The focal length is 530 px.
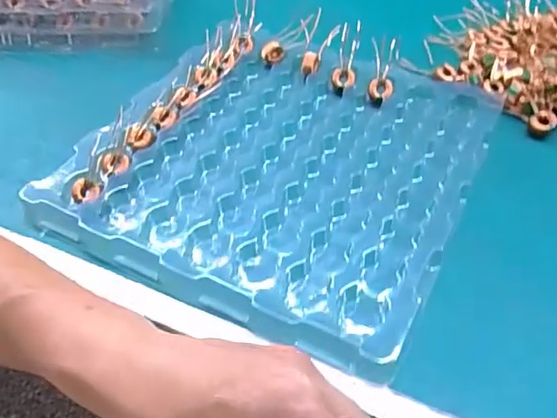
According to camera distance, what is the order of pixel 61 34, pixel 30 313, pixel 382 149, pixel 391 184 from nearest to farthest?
pixel 30 313 → pixel 391 184 → pixel 382 149 → pixel 61 34

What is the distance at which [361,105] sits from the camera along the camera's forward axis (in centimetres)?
46.9

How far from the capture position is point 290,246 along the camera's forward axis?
36.1 cm

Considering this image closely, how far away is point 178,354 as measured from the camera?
234 mm

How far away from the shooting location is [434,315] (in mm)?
329

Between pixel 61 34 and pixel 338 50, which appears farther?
pixel 61 34

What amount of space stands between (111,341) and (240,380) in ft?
0.208

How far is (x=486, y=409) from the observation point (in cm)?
29.6

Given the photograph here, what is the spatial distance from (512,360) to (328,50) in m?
0.322

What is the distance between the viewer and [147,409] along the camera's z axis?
21.8cm

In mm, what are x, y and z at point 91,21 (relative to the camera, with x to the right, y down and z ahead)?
(-191, -192, 537)

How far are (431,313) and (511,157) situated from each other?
16.6cm

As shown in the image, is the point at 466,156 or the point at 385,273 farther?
the point at 466,156

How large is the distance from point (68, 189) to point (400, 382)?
0.268 meters

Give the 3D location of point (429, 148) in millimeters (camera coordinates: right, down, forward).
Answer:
(121, -48, 422)

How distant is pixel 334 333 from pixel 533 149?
248 mm

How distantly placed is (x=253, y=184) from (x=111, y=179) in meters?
0.107

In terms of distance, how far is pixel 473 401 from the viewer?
298 millimetres

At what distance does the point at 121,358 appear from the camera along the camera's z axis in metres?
0.232

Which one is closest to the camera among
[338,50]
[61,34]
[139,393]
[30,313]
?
[139,393]

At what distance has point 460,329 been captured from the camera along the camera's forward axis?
326mm

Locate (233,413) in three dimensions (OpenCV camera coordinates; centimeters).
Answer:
(-1.8, 8.2, 21.2)

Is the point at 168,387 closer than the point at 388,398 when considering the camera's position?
Yes
